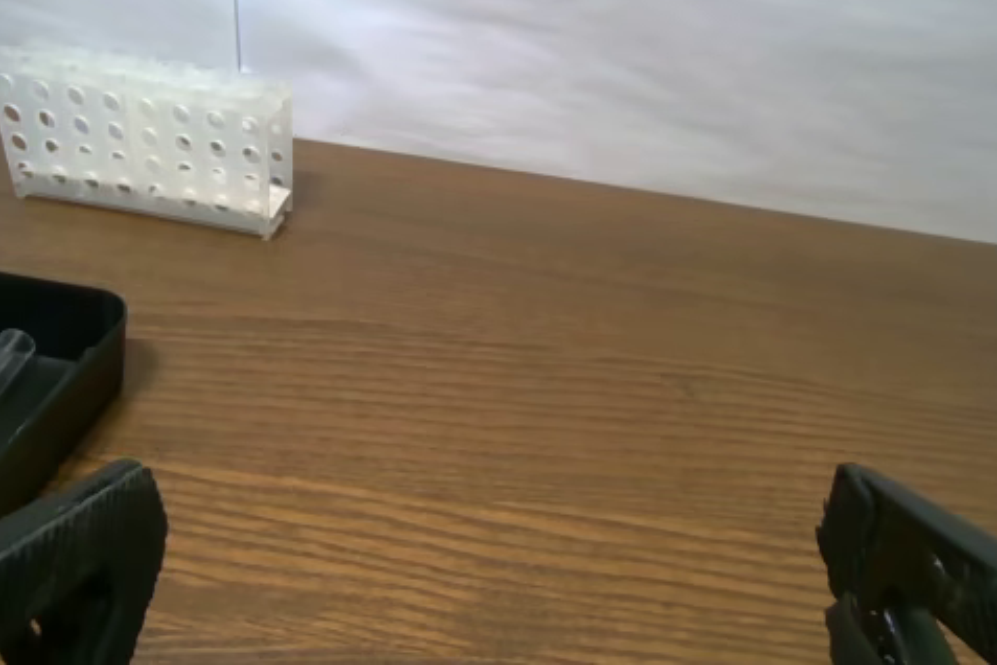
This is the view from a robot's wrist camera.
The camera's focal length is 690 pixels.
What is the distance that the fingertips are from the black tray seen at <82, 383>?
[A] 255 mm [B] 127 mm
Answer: [A] 255 mm
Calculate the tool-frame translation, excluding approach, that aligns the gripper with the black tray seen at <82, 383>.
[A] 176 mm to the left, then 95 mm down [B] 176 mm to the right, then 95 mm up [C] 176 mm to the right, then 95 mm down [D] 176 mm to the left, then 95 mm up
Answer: [A] 176 mm to the left, then 95 mm down
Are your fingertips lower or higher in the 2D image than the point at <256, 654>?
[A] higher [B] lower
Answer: [A] higher
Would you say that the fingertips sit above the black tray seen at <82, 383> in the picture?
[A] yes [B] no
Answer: [B] no
